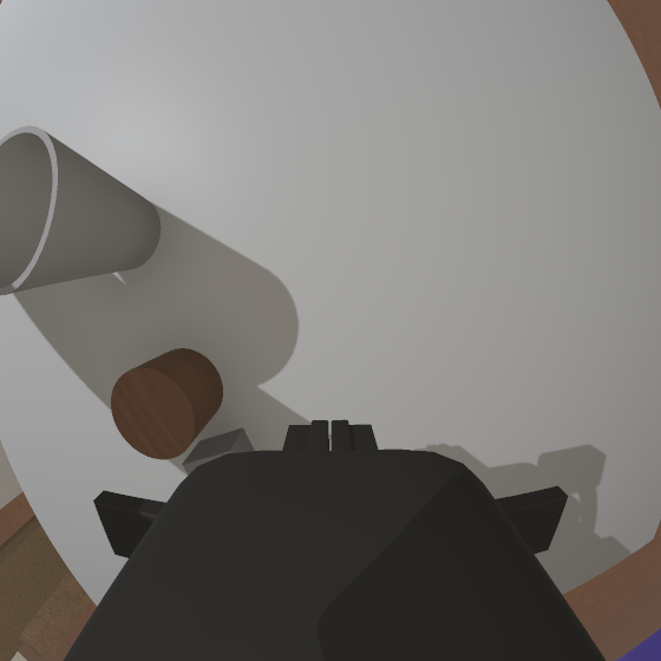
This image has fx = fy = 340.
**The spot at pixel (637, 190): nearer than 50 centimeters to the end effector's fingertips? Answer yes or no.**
Yes.

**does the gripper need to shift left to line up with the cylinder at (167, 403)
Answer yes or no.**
Yes.

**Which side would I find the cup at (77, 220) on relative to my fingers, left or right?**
left

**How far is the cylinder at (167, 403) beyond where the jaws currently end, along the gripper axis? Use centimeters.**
3.7

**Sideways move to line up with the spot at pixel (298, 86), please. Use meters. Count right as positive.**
-0.021

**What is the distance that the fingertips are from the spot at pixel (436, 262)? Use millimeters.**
131

